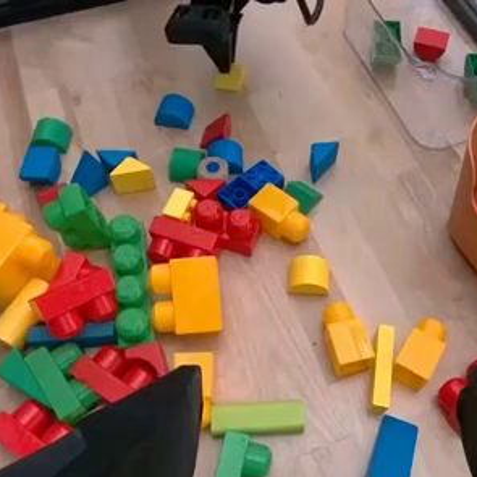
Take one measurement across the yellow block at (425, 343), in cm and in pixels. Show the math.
Physical size: about 6.1 cm
Endpoints: (406, 383), (437, 321)
Apparent size = sqrt((437 - 406)^2 + (383 - 321)^2) = 69 px
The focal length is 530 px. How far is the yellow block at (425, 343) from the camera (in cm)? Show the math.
Depth = focal length * physical size / apparent size = 530 * 6.1 / 69 = 46.9 cm
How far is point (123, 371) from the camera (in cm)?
43.0
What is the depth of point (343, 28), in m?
0.658
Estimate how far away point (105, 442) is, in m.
0.069
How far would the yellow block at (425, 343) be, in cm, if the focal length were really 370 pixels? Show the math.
Depth = focal length * physical size / apparent size = 370 * 6.1 / 69 = 32.7 cm
